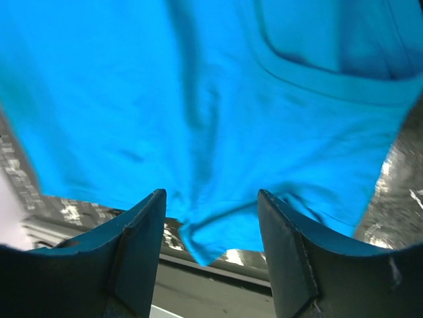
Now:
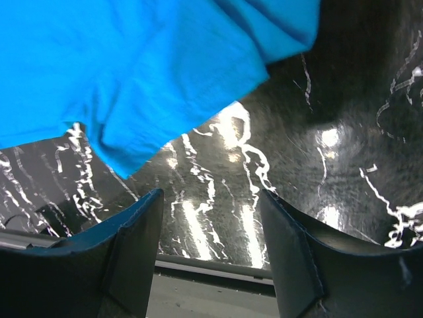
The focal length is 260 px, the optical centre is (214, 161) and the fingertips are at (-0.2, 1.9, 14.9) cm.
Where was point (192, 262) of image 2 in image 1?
[242, 270]
